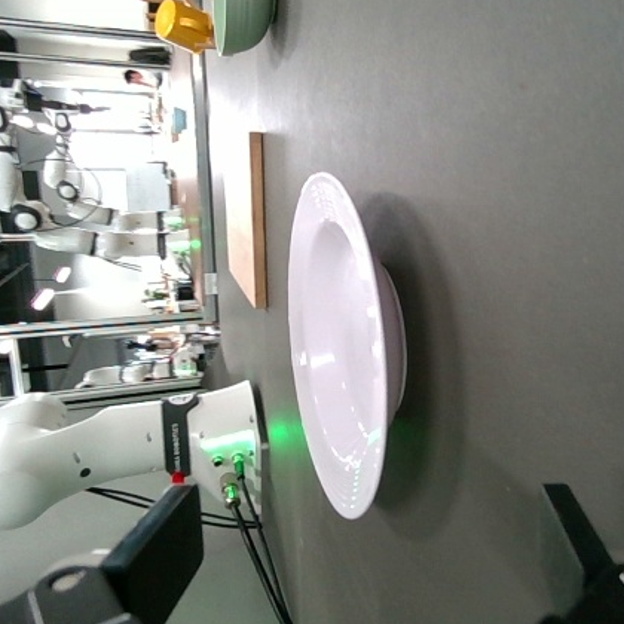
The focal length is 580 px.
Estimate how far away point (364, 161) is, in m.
0.388
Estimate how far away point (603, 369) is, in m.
0.187
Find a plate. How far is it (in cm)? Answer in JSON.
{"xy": [345, 340], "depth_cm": 41.2}
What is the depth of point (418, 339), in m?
0.322
